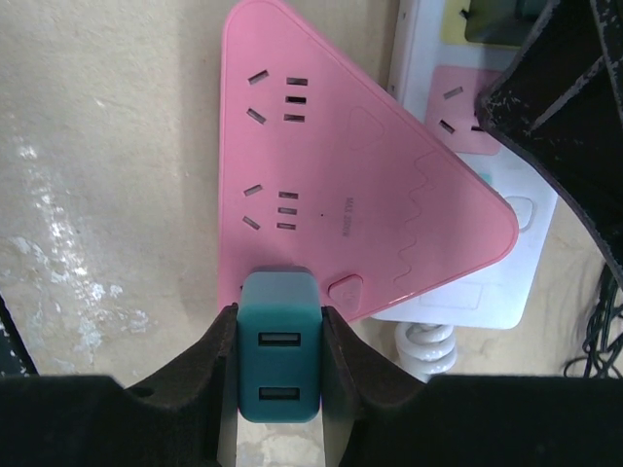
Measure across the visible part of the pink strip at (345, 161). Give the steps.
Physical size ~ 8.9 cm
Edges: (219, 159), (463, 163)
Size in pixels = sqrt((463 - 219)**2 + (163 - 159)**2) = 244 px
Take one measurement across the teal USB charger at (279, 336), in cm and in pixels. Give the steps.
Physical size ~ 5.0 cm
Edges: (279, 269), (279, 422)
Size in pixels = 422 - 269 = 153 px
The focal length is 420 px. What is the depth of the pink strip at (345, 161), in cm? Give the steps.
Distance = focal length * physical size / size in pixels = 420 * 8.9 / 244 = 15.3 cm
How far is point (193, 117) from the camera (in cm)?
18.2
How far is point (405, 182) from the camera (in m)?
0.154
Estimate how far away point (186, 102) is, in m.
0.179
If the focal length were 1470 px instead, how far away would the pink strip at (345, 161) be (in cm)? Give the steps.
Distance = focal length * physical size / size in pixels = 1470 * 8.9 / 244 = 53.6 cm
